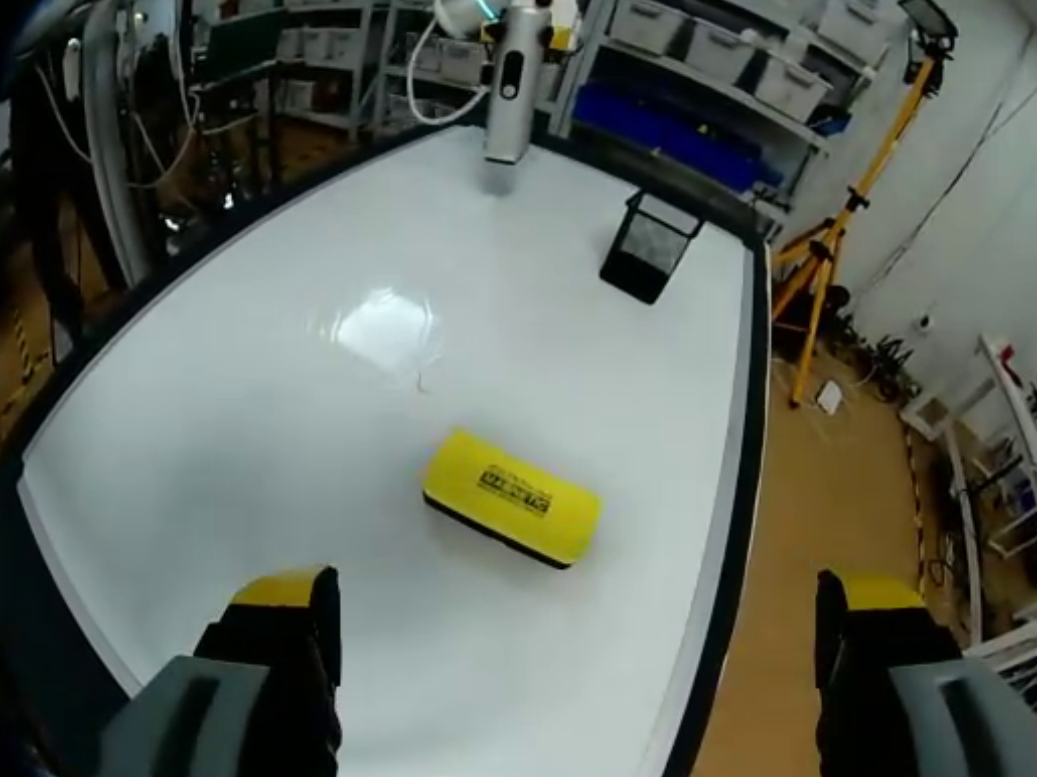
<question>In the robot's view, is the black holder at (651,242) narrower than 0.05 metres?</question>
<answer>no</answer>
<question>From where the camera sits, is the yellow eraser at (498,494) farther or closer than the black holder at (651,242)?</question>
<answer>closer</answer>
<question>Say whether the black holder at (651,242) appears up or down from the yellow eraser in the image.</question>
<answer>up</answer>
